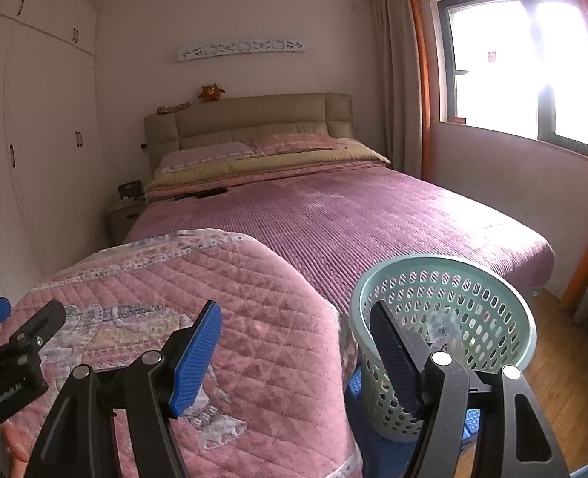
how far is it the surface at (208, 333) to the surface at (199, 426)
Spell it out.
thirteen centimetres
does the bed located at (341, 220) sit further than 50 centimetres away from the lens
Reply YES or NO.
YES
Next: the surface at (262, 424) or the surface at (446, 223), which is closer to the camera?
the surface at (262, 424)
